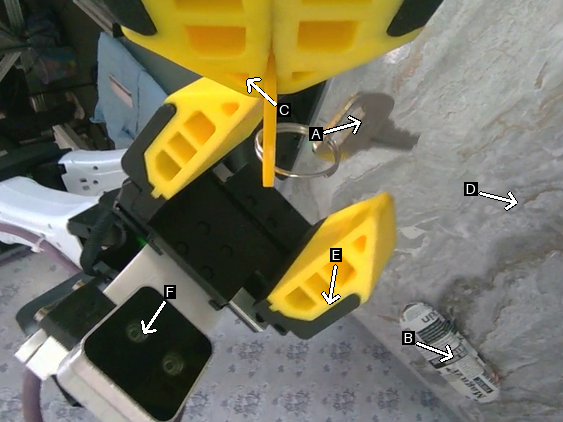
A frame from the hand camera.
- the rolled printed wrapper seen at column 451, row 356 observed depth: 509 mm.
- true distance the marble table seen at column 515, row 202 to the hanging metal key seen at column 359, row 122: 206 mm.
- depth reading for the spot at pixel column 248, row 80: 81 mm.
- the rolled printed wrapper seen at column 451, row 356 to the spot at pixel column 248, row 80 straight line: 545 mm.
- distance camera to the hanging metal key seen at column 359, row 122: 486 mm.
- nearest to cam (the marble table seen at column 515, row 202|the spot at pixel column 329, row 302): The spot at pixel column 329, row 302.
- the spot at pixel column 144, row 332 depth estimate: 142 mm.
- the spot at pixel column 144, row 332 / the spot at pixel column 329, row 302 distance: 73 mm.
